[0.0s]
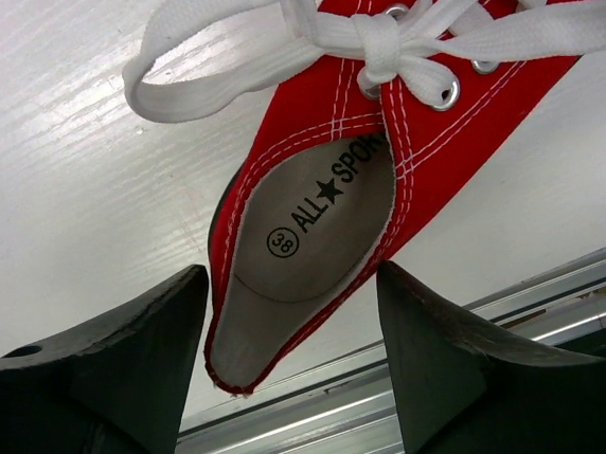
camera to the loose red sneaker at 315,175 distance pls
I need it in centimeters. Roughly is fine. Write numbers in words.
sixteen centimetres
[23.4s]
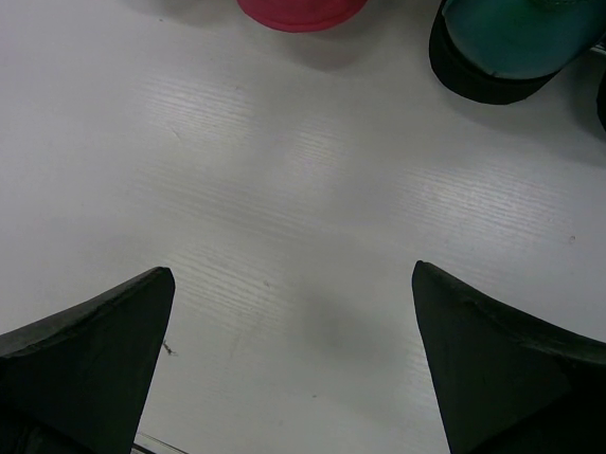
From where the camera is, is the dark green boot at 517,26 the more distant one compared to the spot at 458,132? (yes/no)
no
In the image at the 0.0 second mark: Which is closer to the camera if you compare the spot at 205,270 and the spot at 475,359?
the spot at 475,359
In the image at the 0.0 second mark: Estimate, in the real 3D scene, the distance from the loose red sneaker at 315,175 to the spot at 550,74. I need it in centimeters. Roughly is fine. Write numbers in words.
eight centimetres
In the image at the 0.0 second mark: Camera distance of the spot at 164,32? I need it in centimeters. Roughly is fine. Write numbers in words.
eight centimetres
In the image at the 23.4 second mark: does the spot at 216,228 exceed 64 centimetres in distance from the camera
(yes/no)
no
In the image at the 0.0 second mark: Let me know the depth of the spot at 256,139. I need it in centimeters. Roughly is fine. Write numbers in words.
twelve centimetres
